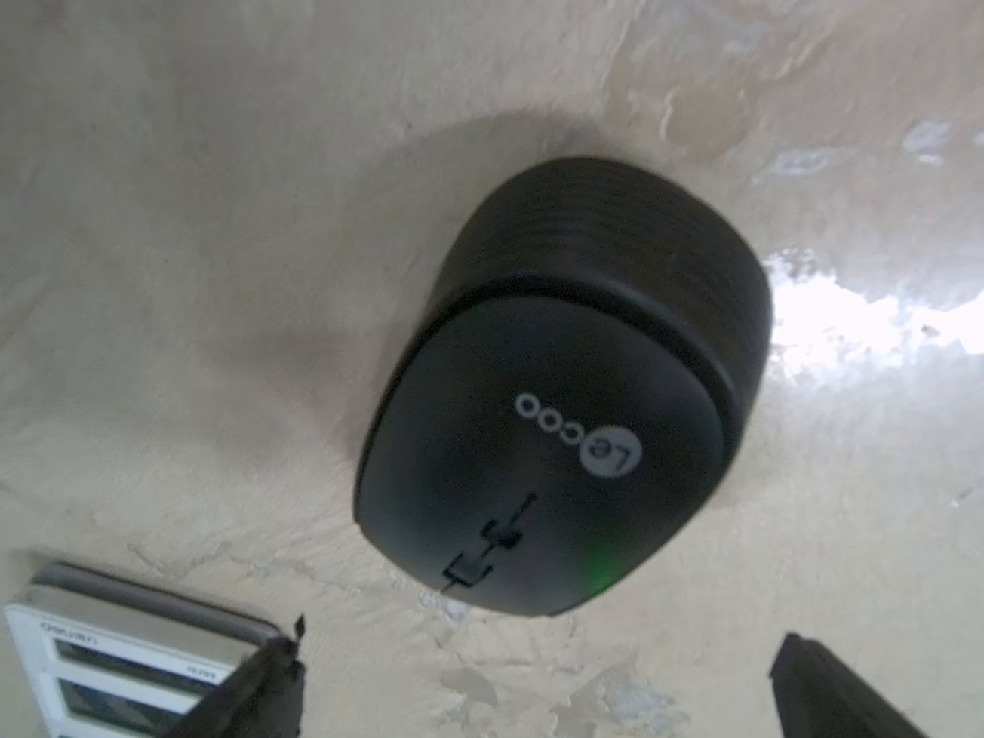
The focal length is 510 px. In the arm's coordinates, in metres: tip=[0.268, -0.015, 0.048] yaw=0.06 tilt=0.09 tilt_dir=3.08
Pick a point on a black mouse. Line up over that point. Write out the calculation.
Black mouse: pixel (555, 433)
Where the gripper would land: (564, 536)
Gap right in the picture ≈ 0.001 m
Gap up in the picture ≈ 0.047 m
Picture right, in the arm's axes = (cos(yaw), sin(yaw)) = (cos(0.06), sin(0.06)) = (0.998, 0.060)
Picture up, in the arm's axes = (-sin(yaw), cos(yaw)) = (-0.060, 0.998)
Move = gap right * picture right + gap up * picture up = 0.001 * (0.998, 0.060) + 0.047 * (-0.060, 0.998) = (-0.002, 0.047) m
New position = tip + move = (0.268, -0.015) + (-0.002, 0.047) = (0.266, 0.032) m
Length of the move = sqrt((-0.002)^2 + 0.047^2) = 0.047 m
Lined up already (within 0.02 m)? 0.047 >= 0.02, so no
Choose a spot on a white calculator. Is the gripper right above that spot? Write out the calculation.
White calculator: pixel (127, 650)
Where the gripper would land: (564, 536)
Gap right in the picture ≈ -0.125 m
Gap up in the picture ≈ -0.041 m
Picture right, in the arm's axes = (cos(yaw), sin(yaw)) = (cos(0.06), sin(0.06)) = (0.998, 0.060)
Picture up, in the arm's axes = (-sin(yaw), cos(yaw)) = (-0.060, 0.998)
Move = gap right * picture right + gap up * picture up = -0.125 * (0.998, 0.060) + (-0.041) * (-0.060, 0.998) = (-0.122, -0.048) m
New position = tip + move = (0.268, -0.015) + (-0.122, -0.048) = (0.146, -0.063) m
Length of the move = sqrt((-0.122)^2 + (-0.048)^2) = 0.131 m
Lined up (within 0.02 m)? 0.131 >= 0.02, so no
